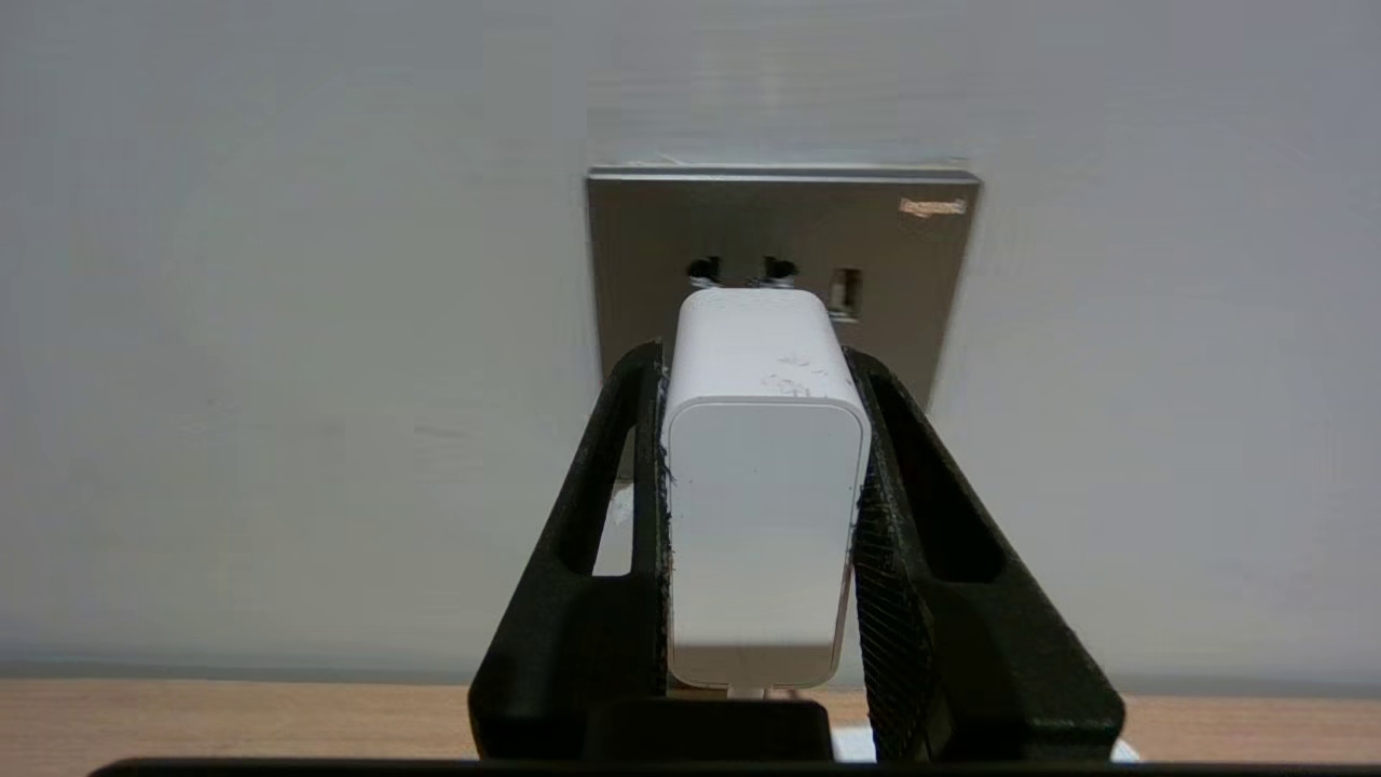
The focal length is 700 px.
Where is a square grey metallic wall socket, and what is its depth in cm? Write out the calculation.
Location: (865, 228)
Endpoints: (595, 277), (954, 289)
Apparent size = √((954 − 595)² + (289 − 277)²) = 359 px
Actual size ≈ 9.1 cm
Depth = focal length × actual size / apparent size = 700 × 9.1 / 359 = 17.7 cm
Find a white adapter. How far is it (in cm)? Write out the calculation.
Location: (764, 430)
Endpoints: (668, 491), (860, 491)
Apparent size = 860 − 668 = 192 px
Actual size ≈ 2.7 cm
Depth = focal length × actual size / apparent size = 700 × 2.7 / 192 = 9.8 cm
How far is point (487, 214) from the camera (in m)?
0.179
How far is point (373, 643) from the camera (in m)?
0.268
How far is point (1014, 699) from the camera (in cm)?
6.8
